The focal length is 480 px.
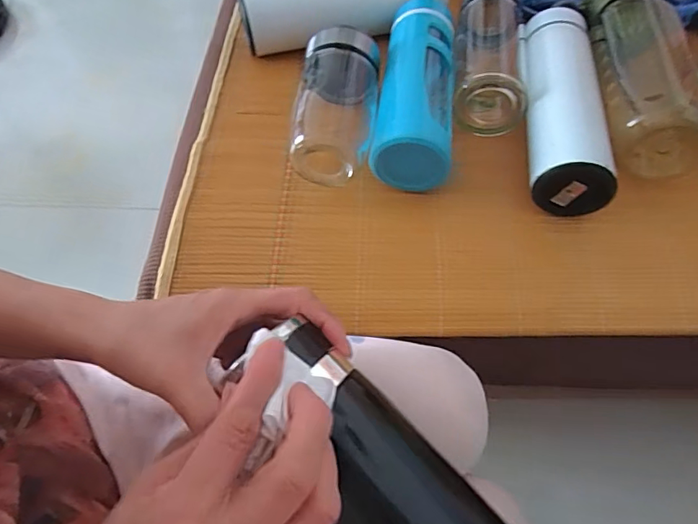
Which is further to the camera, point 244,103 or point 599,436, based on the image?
point 599,436

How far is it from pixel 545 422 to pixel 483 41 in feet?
1.65

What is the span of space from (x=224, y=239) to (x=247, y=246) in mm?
21

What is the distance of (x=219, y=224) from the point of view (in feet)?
1.35

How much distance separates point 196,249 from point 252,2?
0.27 metres

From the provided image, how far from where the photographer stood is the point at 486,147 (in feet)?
1.45

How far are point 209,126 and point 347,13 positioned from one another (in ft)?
0.62

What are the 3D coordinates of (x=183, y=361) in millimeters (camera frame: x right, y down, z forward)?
(-85, 49, 265)

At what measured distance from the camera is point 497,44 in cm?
51.3

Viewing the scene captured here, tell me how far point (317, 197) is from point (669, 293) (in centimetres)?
29.4

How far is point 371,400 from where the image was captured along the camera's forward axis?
0.884 ft

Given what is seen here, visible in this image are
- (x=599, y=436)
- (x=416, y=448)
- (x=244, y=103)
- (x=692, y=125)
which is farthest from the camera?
(x=599, y=436)

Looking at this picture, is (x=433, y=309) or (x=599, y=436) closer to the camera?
(x=433, y=309)

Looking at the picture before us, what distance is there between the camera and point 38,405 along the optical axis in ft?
1.16

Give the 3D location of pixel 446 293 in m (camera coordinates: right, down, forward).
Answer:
(0.076, 0.023, 0.376)

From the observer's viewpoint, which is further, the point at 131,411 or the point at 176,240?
the point at 176,240

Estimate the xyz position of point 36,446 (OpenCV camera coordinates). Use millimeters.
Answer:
(-195, 113, 334)

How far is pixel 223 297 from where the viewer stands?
290mm

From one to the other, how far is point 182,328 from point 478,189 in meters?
0.27

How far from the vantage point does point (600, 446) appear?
63.4cm

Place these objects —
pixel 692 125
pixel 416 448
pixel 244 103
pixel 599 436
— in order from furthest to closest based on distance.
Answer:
pixel 599 436 → pixel 244 103 → pixel 692 125 → pixel 416 448

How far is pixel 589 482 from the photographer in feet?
2.09

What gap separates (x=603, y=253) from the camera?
15.08 inches
